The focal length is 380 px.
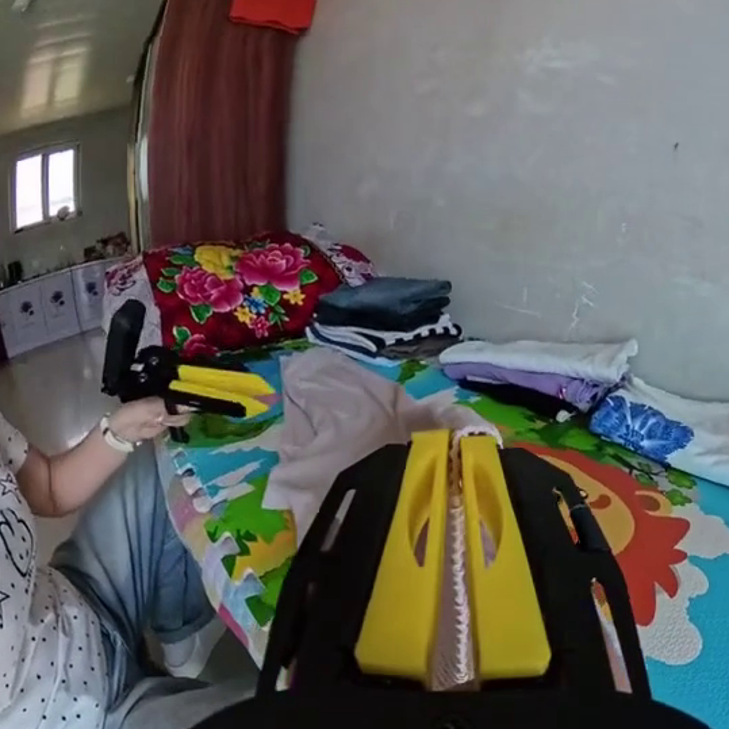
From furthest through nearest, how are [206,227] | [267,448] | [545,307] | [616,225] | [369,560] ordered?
[206,227], [545,307], [616,225], [267,448], [369,560]

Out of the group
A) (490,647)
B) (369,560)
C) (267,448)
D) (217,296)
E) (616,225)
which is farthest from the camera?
(217,296)

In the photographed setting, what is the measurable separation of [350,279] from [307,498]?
1.048 m

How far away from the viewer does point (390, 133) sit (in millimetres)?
1386

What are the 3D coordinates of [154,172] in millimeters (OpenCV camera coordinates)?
(-972, -882, 1543)

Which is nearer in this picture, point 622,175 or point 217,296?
point 622,175

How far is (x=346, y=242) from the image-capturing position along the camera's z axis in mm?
1700

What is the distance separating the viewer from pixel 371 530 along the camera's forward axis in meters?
0.079

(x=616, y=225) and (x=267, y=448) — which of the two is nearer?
(x=267, y=448)

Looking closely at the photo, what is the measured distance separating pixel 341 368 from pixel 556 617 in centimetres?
100.3

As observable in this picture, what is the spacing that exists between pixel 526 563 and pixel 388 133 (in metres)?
1.633

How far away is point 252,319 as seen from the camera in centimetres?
122.7

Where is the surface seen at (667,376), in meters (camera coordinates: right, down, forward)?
(0.784, 0.000, 0.792)

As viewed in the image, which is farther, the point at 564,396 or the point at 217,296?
the point at 217,296

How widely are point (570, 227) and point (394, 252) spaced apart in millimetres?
709

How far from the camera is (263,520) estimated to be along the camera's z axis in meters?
0.497

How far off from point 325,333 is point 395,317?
266 millimetres

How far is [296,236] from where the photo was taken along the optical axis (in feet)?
5.149

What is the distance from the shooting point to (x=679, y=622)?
9.99 inches

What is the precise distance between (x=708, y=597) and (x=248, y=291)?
4.597 feet

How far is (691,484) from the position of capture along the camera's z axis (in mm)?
489

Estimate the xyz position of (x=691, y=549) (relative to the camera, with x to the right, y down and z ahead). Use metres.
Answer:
(0.446, 0.243, 0.349)

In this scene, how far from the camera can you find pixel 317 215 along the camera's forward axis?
72.61 inches
